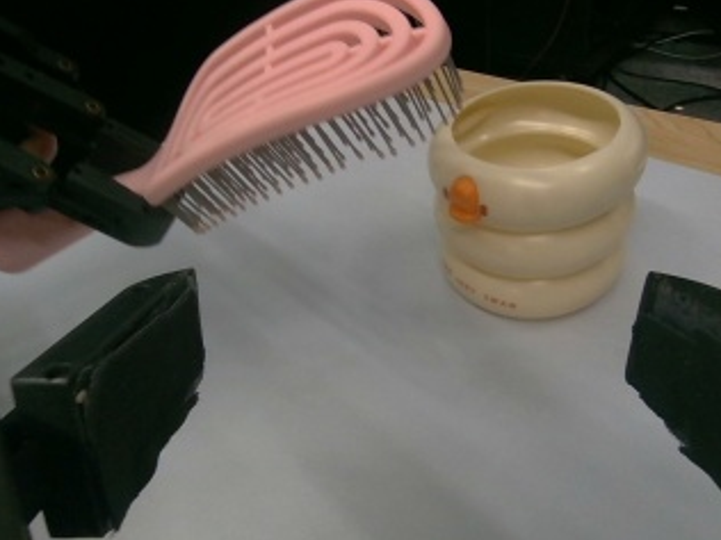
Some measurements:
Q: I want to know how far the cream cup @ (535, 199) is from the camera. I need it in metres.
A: 0.214 m
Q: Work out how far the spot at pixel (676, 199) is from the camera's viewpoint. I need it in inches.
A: 12.5 in
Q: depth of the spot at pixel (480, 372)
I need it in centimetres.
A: 26.0 cm
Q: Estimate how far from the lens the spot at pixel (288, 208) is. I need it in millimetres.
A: 401 mm
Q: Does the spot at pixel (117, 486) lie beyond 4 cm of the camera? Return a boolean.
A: True
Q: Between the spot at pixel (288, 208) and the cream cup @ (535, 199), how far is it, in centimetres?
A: 23.0 cm
